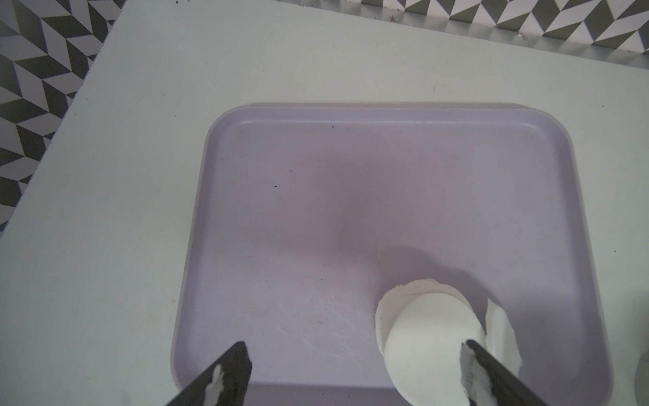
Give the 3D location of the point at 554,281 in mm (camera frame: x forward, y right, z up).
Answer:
(183, 174, -52)

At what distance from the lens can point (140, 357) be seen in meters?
0.186

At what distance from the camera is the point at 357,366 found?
174 millimetres

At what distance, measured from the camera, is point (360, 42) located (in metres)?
0.251

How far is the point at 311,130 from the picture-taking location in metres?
0.223

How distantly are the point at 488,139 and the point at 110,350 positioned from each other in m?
0.376

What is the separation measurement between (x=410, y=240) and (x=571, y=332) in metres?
0.134

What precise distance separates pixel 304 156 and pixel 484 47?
0.224 meters

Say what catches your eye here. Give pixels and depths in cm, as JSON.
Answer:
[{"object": "purple tray", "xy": [316, 210], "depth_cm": 20.4}]

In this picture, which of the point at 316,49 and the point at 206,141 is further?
the point at 316,49

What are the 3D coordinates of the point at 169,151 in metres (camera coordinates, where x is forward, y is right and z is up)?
(0.228, -0.170, 0.057)

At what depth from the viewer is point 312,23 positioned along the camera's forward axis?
0.259m

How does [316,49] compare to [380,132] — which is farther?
[316,49]

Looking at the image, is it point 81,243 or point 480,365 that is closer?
point 480,365

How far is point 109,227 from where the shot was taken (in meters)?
0.214

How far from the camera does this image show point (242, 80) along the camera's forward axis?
24.3cm

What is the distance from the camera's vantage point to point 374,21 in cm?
25.8

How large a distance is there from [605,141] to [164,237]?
1.369 feet
